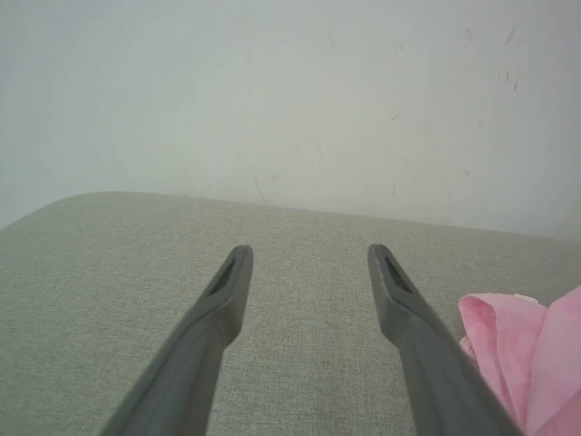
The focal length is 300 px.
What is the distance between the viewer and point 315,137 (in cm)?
52.6

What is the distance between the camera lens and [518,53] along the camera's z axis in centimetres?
40.1

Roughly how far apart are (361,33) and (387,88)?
9.1 cm

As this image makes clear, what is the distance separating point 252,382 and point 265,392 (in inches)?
0.48

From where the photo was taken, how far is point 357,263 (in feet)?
1.028

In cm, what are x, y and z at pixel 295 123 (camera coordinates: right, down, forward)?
(0.9, -16.6, 51.8)

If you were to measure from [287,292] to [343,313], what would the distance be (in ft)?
0.175

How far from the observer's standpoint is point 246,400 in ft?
0.633

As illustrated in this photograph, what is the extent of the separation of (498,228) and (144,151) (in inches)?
28.06

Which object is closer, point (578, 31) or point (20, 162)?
point (578, 31)

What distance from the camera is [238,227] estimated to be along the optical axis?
0.376 metres

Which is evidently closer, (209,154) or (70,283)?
(70,283)

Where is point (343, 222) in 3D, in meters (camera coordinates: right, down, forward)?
(0.073, 0.006, 0.404)

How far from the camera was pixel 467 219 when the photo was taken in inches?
21.96

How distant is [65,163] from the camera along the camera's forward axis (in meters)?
0.633

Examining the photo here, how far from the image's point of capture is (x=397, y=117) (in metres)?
0.483

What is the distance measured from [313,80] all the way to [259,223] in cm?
25.8

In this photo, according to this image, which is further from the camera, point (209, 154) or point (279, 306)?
point (209, 154)

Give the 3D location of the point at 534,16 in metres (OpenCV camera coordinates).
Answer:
(0.351, -0.293, 0.374)

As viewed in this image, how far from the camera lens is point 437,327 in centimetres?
6.7

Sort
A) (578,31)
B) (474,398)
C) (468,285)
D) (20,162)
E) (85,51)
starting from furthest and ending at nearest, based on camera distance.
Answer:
(20,162), (85,51), (578,31), (468,285), (474,398)

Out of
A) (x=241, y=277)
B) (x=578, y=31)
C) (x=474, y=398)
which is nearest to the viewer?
(x=474, y=398)

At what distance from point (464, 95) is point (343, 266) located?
36.3cm
